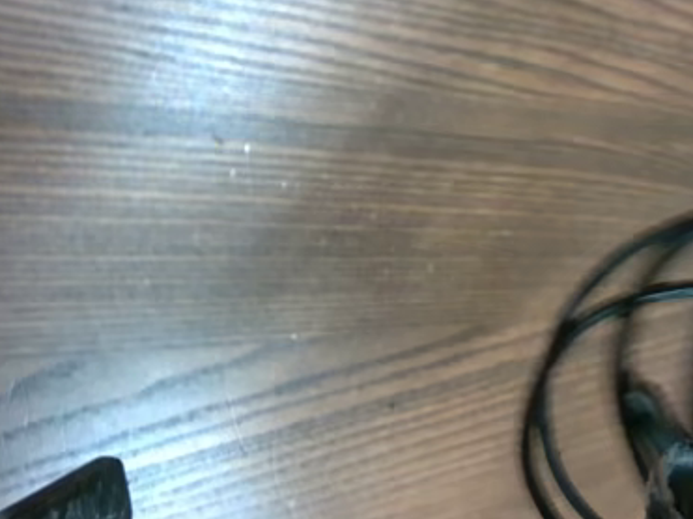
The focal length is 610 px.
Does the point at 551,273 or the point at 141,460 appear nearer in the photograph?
the point at 141,460

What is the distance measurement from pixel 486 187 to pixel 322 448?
0.467 ft

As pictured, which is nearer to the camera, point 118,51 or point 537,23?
point 118,51

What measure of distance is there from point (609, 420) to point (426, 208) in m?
0.190

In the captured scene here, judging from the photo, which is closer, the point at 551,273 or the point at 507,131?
the point at 507,131

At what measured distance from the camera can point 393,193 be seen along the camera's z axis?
0.853 feet

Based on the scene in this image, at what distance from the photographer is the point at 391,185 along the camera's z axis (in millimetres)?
259

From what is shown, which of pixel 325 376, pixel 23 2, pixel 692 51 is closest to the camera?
pixel 23 2

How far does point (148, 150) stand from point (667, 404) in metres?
0.337

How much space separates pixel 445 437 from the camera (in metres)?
0.305

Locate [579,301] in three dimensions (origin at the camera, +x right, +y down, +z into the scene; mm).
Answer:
(126, 23, 316)

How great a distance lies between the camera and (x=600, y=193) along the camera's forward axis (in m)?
0.302

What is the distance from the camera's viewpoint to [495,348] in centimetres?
30.2

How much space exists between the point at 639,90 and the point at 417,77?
126 mm

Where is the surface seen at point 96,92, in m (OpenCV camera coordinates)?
(-0.083, -0.055, 0.211)

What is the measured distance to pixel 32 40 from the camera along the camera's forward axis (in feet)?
0.660

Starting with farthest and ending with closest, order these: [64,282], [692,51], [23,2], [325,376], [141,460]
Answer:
[692,51]
[325,376]
[141,460]
[64,282]
[23,2]

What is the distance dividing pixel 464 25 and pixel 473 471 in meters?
0.223

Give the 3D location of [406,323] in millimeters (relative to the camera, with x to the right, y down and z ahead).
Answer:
(28, 30, 279)

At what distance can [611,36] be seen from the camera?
281 millimetres

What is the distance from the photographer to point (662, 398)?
363 millimetres

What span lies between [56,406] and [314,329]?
0.101 m

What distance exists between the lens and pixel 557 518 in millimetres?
355
